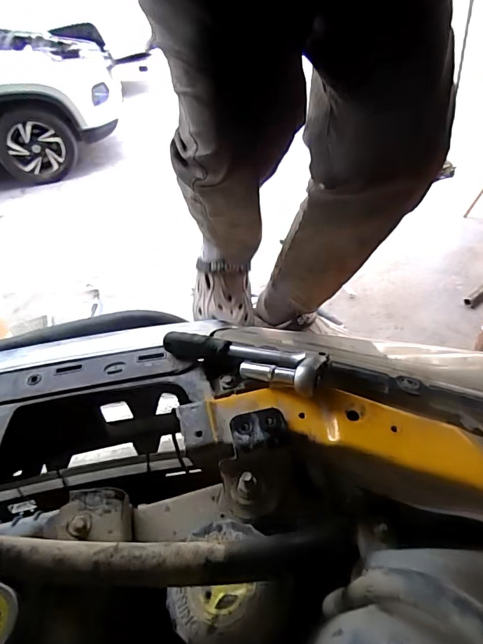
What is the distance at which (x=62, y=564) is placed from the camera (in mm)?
287

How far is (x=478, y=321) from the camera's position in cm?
204.6

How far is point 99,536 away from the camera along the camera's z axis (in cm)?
35.2

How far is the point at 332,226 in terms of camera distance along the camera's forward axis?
552mm

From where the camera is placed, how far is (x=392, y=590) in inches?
10.52

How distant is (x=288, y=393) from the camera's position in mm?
423

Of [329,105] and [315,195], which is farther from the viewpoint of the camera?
[315,195]

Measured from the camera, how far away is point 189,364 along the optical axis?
1.657 feet

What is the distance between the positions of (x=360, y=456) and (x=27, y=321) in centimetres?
211.6

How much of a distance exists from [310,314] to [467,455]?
42.2 centimetres

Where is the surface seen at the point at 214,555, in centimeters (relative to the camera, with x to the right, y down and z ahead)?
(-1.8, 15.9, 28.8)

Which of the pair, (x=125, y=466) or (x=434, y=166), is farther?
(x=125, y=466)

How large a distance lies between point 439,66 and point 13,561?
1.827 feet

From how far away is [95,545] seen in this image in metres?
0.297

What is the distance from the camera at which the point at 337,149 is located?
0.485m

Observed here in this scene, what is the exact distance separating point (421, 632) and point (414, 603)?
0.071 feet

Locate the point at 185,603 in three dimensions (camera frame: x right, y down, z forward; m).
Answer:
(-0.042, 0.209, 0.314)

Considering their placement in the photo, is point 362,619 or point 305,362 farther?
point 305,362

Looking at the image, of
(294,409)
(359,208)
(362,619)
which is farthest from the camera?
(359,208)

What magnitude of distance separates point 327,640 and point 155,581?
0.118 metres

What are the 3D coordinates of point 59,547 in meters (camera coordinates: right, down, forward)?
(-0.128, 0.158, 0.297)

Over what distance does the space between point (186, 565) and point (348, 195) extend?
41.4cm

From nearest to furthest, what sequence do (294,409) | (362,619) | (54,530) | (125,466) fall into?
(362,619) → (54,530) → (294,409) → (125,466)
